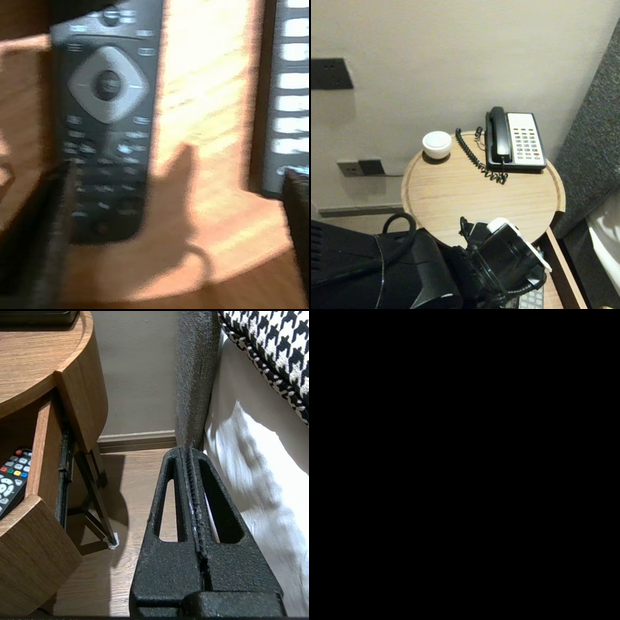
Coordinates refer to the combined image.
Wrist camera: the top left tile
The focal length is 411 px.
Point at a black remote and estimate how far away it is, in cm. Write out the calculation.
Location: (107, 115)
Endpoints: (54, 97), (154, 103)
Size in pixels = sqrt((154 - 54)^2 + (103 - 97)^2) = 100 px
True size ≈ 4.4 cm
Depth = focal length * true size / size in pixels = 411 * 4.4 / 100 = 18.1 cm
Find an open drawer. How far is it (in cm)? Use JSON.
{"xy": [213, 71], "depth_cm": 20.5}
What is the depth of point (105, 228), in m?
0.20
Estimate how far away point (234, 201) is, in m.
0.23
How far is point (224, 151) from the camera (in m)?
0.22
